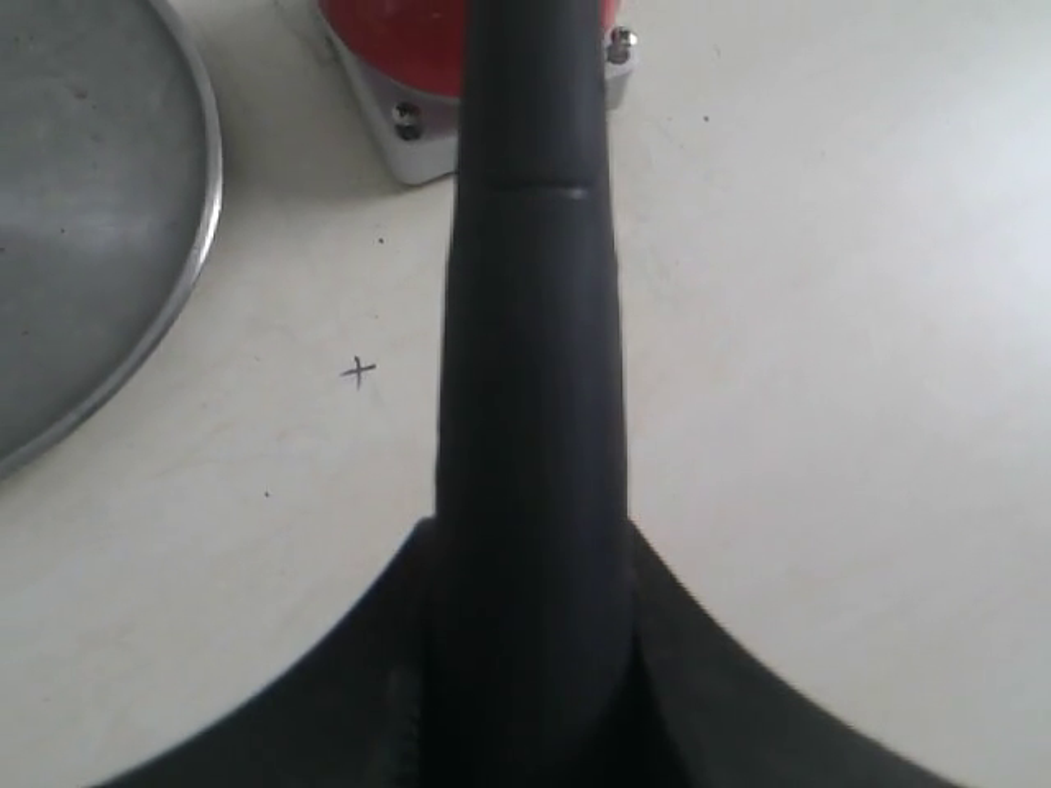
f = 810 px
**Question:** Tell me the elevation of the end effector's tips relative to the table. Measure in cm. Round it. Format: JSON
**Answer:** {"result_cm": 11}

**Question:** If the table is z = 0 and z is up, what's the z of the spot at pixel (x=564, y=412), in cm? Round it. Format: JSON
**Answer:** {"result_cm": 16}

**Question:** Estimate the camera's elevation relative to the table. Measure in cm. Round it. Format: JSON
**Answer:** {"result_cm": 23}

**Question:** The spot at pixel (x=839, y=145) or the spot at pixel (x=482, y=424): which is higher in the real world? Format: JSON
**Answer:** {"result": "spot at pixel (x=482, y=424)"}

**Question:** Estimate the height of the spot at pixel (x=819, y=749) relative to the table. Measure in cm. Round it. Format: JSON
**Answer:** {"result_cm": 17}

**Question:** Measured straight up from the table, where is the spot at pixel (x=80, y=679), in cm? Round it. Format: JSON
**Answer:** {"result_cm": 0}

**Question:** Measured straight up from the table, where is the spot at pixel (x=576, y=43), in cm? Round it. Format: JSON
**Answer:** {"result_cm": 16}

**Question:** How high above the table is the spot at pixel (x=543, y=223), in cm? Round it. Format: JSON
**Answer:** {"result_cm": 16}

